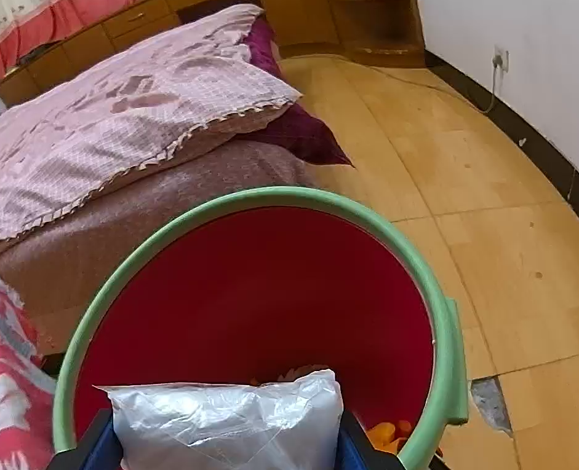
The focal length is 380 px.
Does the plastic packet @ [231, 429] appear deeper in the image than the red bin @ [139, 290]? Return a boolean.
False
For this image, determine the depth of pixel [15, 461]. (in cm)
It's 13.5 cm away.
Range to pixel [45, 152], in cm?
It's roughly 70.1 cm from the lens.
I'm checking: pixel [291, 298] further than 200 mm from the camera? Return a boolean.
True
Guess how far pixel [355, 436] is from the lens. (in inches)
It's about 3.4 in away.
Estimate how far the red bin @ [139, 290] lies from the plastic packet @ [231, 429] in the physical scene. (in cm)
Estimated: 20.7 cm.
